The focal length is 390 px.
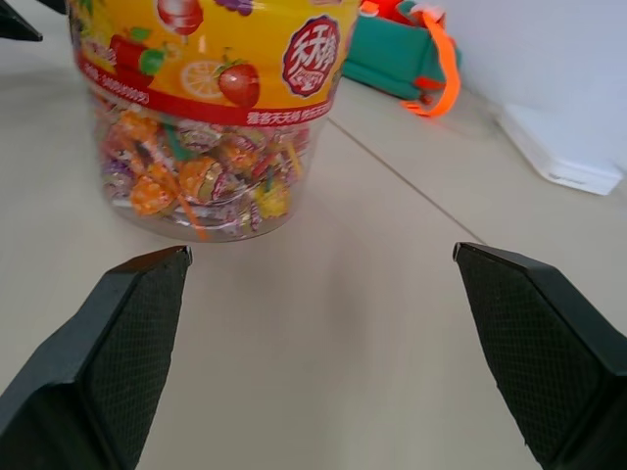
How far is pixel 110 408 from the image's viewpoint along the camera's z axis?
61 millimetres

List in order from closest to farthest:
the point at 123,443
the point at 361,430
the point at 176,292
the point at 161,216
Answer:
the point at 123,443
the point at 176,292
the point at 361,430
the point at 161,216

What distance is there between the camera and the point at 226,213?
0.664ft

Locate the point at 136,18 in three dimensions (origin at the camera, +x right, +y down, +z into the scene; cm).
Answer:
(-6.2, -7.9, 14.0)

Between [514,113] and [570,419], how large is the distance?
53.1cm

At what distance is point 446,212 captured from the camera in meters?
0.293

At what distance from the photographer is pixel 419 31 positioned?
1.558 ft

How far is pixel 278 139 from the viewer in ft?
0.610

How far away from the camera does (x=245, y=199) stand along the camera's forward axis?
0.201 metres

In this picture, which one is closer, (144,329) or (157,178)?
(144,329)

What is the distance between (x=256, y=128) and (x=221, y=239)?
0.067m

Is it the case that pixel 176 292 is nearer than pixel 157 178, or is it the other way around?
pixel 176 292

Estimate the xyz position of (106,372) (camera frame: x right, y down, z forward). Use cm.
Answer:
(-3.1, 2.2, 6.0)

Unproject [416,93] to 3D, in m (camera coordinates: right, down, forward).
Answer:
(0.145, -0.184, 0.506)

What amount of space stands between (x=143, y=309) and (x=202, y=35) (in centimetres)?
11.3

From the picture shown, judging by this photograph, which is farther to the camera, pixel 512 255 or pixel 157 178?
pixel 157 178

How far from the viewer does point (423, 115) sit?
0.483m

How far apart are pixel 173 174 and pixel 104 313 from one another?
0.134 metres

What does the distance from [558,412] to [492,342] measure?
0.83 inches

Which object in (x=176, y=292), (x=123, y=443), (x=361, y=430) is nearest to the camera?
(x=123, y=443)

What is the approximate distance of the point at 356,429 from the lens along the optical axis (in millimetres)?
143

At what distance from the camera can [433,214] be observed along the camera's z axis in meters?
0.286

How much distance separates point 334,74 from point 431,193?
161 millimetres
